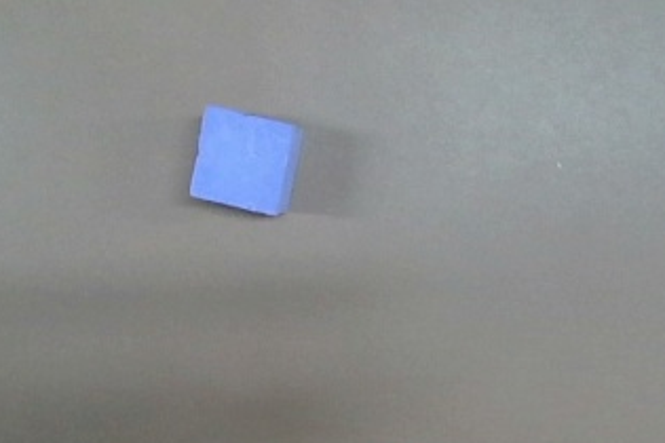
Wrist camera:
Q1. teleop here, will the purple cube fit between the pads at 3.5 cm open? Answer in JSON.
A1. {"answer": false}

